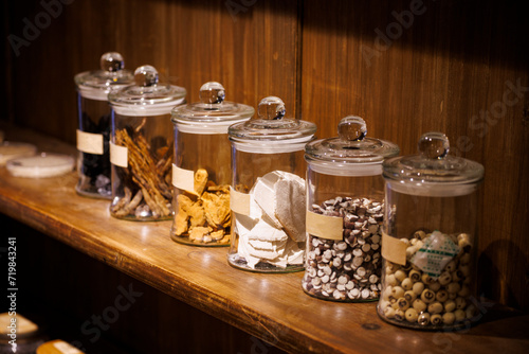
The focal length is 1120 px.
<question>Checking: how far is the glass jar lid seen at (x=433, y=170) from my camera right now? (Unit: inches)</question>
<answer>around 44.6in</answer>
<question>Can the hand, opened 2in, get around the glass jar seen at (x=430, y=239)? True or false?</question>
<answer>false</answer>
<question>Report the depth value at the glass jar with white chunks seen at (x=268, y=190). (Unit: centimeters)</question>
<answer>around 126.6cm</answer>
